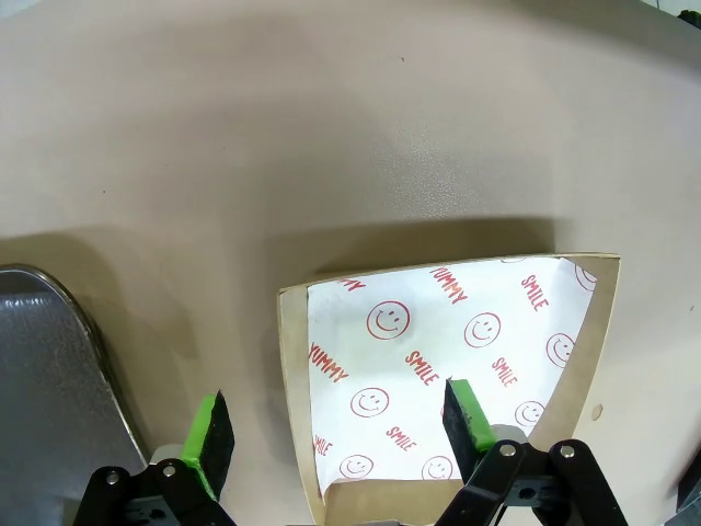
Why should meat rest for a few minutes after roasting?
Resting helps the meat hold on to its juices when it is cut.

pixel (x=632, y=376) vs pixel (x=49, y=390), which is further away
pixel (x=632, y=376)

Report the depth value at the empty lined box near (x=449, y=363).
17.4 cm

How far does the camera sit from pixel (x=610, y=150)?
15.5 cm

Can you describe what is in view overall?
A shallow open box lined with white paper printed in red sits on a plain beige surface. Part of a dark tray with a rounded corner shows at the left edge. Two gripper fingers reach in from the bottom of the picture.

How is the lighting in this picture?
The scene is fairly bright, with soft shadows falling on the surface.

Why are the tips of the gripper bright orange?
They're bright green and black, not orange.

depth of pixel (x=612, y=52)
13.8 cm

